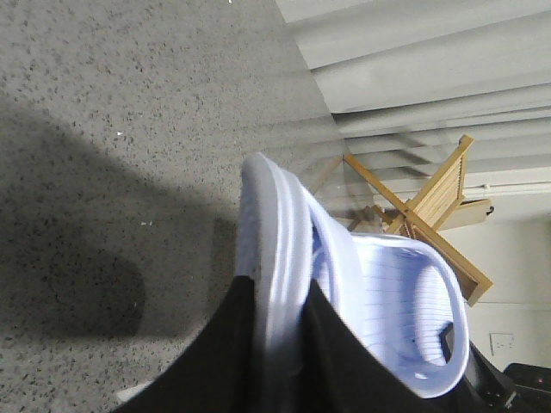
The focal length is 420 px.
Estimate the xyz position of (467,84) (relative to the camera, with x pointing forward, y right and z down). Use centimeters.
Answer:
(80.6, 36.1, -19.7)

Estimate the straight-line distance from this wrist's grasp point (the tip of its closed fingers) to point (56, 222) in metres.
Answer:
0.155

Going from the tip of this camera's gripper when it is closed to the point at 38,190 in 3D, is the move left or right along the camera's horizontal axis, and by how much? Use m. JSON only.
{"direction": "left", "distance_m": 0.118}

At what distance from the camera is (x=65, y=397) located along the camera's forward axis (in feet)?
0.717

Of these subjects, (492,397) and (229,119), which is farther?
(229,119)

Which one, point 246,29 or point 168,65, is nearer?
point 168,65

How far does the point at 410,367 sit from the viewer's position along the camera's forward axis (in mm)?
288

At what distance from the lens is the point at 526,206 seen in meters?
1.442

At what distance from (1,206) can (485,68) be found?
759 mm

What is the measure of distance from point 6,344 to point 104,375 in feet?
0.223

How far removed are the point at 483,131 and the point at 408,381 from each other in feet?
2.791

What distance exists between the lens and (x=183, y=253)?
327 mm

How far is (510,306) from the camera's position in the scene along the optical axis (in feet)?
5.411

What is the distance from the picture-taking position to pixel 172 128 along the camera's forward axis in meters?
0.325

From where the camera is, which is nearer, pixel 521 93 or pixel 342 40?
pixel 342 40

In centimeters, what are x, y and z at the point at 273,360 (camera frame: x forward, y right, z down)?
(9.0, -0.1, 3.6)

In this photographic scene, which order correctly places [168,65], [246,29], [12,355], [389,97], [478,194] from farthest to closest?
1. [478,194]
2. [389,97]
3. [246,29]
4. [168,65]
5. [12,355]

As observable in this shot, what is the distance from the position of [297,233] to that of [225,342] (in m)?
0.034

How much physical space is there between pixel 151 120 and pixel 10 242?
0.133 metres

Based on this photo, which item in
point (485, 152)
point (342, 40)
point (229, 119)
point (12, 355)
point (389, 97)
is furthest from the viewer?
point (485, 152)

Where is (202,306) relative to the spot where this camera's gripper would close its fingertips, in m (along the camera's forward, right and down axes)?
(0.230, -0.059, 0.063)

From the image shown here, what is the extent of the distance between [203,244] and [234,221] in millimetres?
63

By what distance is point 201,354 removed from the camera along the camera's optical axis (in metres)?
0.076

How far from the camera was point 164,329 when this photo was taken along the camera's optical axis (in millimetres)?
298

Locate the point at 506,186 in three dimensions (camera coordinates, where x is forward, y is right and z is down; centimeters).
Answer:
(126.2, 68.0, -0.9)

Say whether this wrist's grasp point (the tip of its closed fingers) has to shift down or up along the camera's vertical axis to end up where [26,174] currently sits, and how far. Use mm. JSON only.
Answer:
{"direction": "up", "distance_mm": 40}

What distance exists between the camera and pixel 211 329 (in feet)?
0.280
